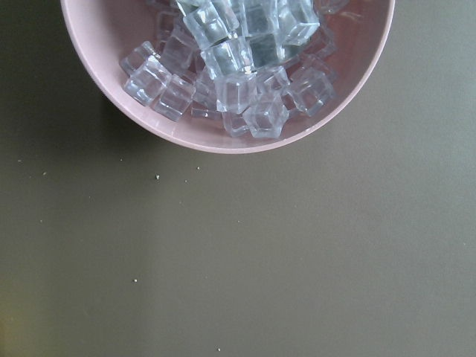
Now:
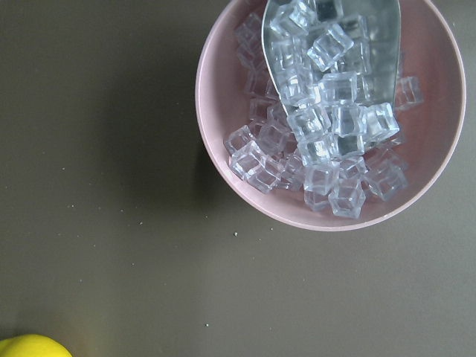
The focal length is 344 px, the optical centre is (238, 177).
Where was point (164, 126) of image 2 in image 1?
[58, 55]
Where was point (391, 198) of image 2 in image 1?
[317, 113]
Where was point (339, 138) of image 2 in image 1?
[251, 43]
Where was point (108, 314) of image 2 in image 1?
[21, 280]
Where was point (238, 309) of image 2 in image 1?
[169, 259]
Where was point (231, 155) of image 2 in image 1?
[129, 77]
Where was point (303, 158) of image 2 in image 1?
[211, 71]
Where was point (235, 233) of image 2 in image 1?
[157, 177]
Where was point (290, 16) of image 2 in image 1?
out of view
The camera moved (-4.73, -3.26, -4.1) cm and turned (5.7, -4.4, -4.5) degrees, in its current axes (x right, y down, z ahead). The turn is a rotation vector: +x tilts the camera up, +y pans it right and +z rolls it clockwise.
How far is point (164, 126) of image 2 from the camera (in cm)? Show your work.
In image 1: (58, 55)
Lens distortion: small
Corrected for the turn = (58, 55) rotated by (-5.7, 4.4, 4.5) degrees = (103, 84)
Disparity in x = 103 - 164 = -61 px
Pixels from centre = 103 - 238 = -135 px
Depth = (focal length · move right - pixels from centre · move ahead) / disparity = (344 · (-4.73) - (-135) · (-4.1)) / (-61) = (-1627.12 - 553.5) / (-61) = -2180.62 / (-61) = 35.7 cm
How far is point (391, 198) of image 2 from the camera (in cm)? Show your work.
In image 1: (317, 113)
Lens distortion: small
Corrected for the turn = (317, 113) rotated by (-5.7, 4.4, 4.5) degrees = (348, 154)
Disparity in y = 154 - 198 = -44 px
Pixels from centre = 154 - 177 = -23 px
Depth = (focal length · move down - pixels from centre · move ahead) / disparity = (344 · (-3.26) - (-23) · (-4.1)) / (-44) = (-1121.44 - 94.3) / (-44) = -1215.74 / (-44) = 27.6 cm
